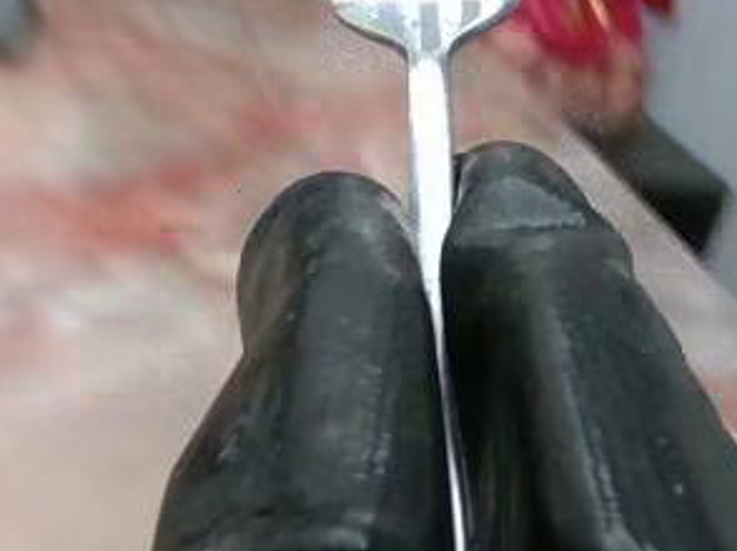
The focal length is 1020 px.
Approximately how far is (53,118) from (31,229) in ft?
0.37

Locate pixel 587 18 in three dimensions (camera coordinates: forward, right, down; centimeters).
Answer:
(112.7, 24.1, -28.2)

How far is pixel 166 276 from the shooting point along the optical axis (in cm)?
38.8

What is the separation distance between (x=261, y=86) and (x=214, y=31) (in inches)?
3.95

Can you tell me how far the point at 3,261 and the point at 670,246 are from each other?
0.34 meters

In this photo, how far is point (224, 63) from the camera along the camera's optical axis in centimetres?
62.5

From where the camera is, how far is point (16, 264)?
0.37 m

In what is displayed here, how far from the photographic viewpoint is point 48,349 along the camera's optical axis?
33.1 centimetres

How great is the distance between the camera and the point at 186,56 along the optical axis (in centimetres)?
62.3

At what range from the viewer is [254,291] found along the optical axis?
0.284 feet

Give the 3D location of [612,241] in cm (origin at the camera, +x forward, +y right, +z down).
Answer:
(8.3, 2.0, -0.3)

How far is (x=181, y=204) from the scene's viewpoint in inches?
17.49

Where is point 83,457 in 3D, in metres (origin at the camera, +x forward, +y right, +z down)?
(0.289, -0.081, 0.052)

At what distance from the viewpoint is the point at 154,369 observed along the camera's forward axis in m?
0.33

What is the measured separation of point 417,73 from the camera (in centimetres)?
11.9
